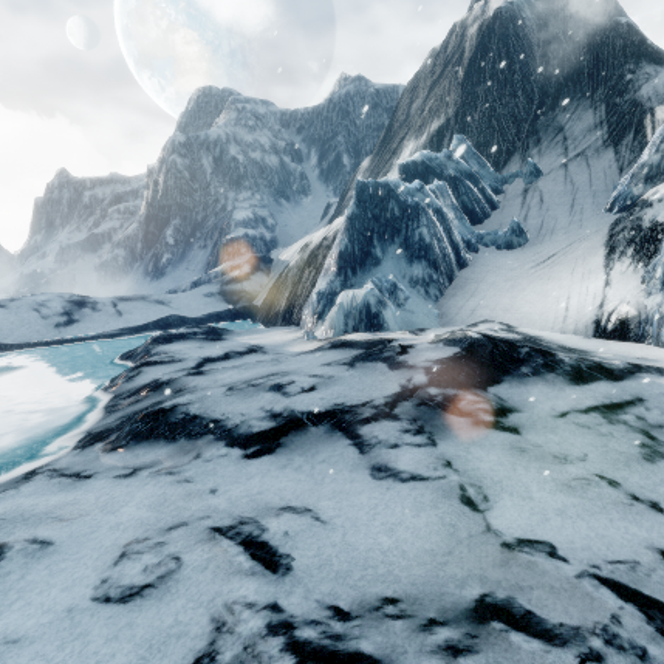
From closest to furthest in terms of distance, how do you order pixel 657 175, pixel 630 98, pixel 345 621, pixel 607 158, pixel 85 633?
pixel 345 621 → pixel 85 633 → pixel 657 175 → pixel 607 158 → pixel 630 98

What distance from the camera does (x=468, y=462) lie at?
734 centimetres

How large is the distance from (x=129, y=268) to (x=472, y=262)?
167 ft

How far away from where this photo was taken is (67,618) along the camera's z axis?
460 cm

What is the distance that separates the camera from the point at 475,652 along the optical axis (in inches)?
141

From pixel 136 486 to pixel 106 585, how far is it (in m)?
2.65

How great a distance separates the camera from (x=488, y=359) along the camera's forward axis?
37.0ft

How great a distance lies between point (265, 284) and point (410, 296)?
2524cm

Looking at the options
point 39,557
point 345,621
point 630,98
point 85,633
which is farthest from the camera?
point 630,98

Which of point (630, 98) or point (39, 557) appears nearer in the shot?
point (39, 557)

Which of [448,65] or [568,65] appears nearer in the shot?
[568,65]

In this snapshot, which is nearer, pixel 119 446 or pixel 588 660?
pixel 588 660

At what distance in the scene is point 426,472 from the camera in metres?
7.02

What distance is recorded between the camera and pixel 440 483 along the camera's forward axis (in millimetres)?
6708

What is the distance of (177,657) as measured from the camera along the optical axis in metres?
3.95

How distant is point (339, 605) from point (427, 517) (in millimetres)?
1929

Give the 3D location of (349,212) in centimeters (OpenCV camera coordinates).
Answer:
(89, -616, 2540)

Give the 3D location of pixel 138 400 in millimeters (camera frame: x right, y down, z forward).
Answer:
(-5156, 1804, 13301)

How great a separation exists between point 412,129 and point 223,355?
1150 inches

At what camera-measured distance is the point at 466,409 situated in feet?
29.6

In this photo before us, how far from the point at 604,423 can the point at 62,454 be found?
1039cm

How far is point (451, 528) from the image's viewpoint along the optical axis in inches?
223

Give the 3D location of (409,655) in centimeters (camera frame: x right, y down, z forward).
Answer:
(56, 234, 360)
